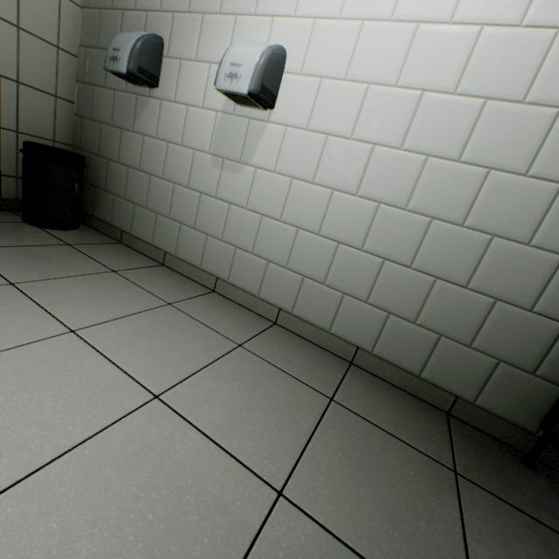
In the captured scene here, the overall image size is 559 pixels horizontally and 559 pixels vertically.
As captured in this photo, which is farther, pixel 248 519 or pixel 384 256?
pixel 384 256

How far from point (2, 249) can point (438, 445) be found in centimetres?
245

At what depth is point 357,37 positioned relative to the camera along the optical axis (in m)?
1.33

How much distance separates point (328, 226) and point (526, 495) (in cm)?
135

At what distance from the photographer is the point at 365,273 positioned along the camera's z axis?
1467mm

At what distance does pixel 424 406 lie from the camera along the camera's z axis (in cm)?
137

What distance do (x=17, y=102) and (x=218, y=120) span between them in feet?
5.22

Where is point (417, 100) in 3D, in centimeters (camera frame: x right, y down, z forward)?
(62, -80, 125)

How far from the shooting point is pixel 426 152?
1268 millimetres

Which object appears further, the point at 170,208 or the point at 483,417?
the point at 170,208

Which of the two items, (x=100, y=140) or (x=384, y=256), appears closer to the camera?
(x=384, y=256)

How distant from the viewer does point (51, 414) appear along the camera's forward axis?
0.80m

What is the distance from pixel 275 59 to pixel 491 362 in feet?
5.88

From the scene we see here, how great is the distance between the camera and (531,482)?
110 cm

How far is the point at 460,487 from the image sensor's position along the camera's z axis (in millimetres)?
975

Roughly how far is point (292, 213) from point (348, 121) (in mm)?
532

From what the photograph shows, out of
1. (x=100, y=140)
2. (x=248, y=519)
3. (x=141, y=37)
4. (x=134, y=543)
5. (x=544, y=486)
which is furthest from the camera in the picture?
(x=100, y=140)

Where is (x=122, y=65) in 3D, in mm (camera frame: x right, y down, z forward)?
(-967, -1318, 1725)

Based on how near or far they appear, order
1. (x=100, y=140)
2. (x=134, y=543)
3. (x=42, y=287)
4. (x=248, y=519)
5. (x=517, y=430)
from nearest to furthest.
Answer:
(x=134, y=543) → (x=248, y=519) → (x=517, y=430) → (x=42, y=287) → (x=100, y=140)

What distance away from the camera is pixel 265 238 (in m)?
1.71

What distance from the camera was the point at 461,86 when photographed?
118cm

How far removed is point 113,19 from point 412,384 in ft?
10.1

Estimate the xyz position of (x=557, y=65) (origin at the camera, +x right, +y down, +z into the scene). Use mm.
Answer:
(1037, -799, 1042)
